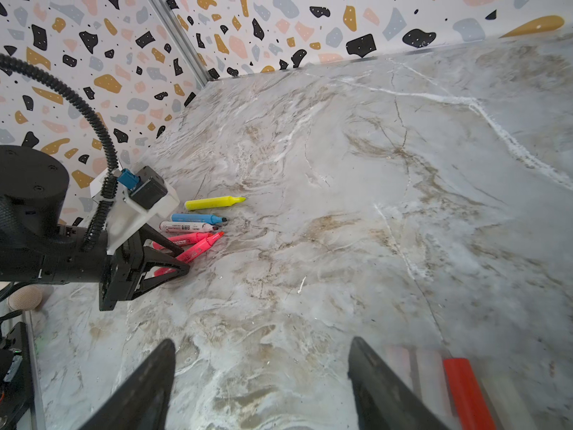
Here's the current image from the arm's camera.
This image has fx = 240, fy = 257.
- Depth check: is the red-orange pen cap at (212, 240) in front of the surface at (547, 172) from the camera's point of view? Format: JSON
- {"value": false}
- What's the distance between the red-orange pen cap at (212, 240) and the surface at (461, 51)? Give it in cm. Format: JSON
- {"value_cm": 43.7}
- how far apart the pens at (212, 202) and the surface at (201, 184)
Give it in cm. Format: JSON
- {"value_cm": 8.3}
